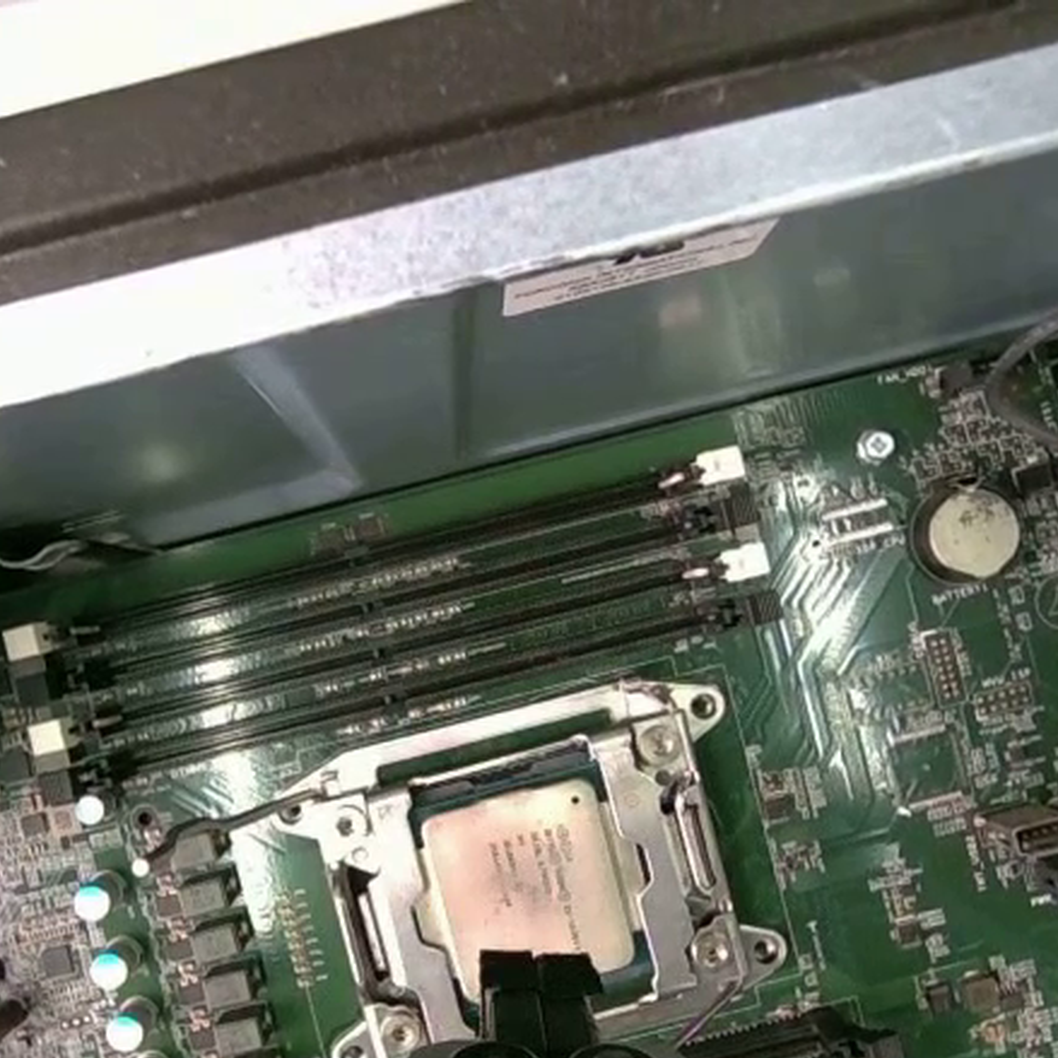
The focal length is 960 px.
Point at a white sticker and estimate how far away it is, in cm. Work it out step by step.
Pixel: (683, 263)
Edges: (503, 300), (768, 236)
Size in pixels = √((768 − 503)² + (300 − 236)²) = 273 px
True size ≈ 3.0 cm
Distance from the camera = focal length × true size ÷ size in pixels = 960 × 3.0 ÷ 273 = 10.5 cm
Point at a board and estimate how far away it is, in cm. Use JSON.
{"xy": [907, 700], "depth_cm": 21.2}
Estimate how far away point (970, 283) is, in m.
0.156
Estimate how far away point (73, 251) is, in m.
0.063
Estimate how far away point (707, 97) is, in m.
0.064
